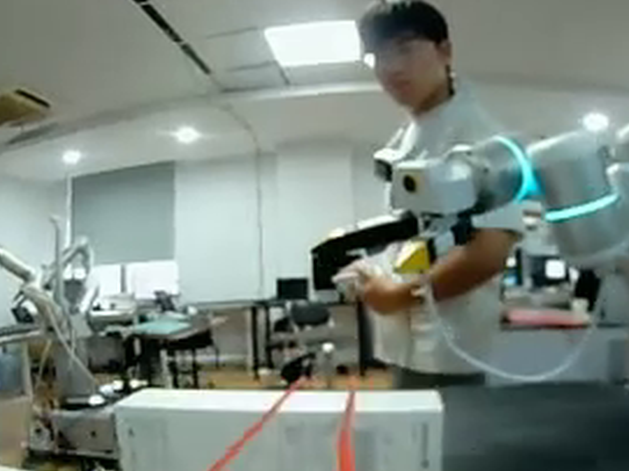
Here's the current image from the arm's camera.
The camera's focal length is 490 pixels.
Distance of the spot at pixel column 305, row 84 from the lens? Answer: About 158.0 inches.
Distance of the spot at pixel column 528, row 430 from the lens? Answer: About 22.4 inches.
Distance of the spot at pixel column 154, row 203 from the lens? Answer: About 226.1 inches.
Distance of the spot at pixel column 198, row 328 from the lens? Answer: About 102.1 inches.
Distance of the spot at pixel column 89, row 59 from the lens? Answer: About 121.6 inches.
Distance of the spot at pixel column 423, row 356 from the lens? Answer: About 38.7 inches.
